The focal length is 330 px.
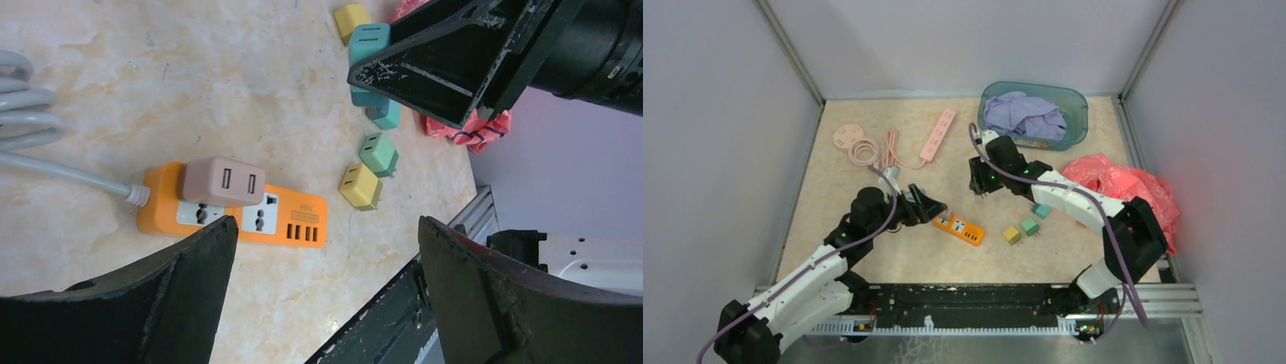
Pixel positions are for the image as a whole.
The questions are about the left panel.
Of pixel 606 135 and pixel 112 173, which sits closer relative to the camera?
pixel 112 173

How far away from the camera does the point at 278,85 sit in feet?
1.09

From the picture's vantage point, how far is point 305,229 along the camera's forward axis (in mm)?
297

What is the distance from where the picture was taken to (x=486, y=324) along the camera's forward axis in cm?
8.5

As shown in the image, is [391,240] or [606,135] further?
[606,135]

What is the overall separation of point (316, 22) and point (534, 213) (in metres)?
0.64

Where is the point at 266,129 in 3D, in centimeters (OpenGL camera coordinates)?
(-5.8, 5.1, -31.5)

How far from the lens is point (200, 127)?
0.27m

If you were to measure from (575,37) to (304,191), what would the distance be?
0.25 meters

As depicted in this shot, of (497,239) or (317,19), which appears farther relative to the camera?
(497,239)

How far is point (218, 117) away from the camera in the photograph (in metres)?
0.28

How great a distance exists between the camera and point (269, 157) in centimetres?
31.4

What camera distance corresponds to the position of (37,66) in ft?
0.64

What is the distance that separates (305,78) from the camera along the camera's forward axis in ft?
1.19

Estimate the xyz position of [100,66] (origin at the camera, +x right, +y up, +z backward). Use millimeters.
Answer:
(-153, 78, -219)

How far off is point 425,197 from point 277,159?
30.9 cm

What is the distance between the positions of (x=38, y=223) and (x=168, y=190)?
71 mm
